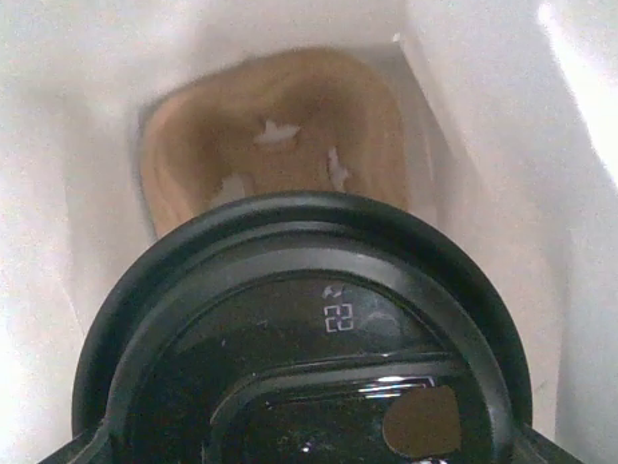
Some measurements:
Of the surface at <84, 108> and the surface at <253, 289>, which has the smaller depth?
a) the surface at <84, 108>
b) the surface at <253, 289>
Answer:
b)
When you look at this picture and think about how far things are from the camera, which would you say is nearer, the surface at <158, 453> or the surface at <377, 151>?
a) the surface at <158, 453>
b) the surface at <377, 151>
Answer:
a)
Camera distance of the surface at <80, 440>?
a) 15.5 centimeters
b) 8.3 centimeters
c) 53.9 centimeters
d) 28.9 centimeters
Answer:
b)
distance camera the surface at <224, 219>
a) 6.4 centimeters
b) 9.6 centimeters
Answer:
b)
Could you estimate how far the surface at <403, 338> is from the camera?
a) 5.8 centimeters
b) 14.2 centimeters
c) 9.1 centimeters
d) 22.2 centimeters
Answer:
c)
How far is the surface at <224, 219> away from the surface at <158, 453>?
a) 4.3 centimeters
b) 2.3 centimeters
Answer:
a)
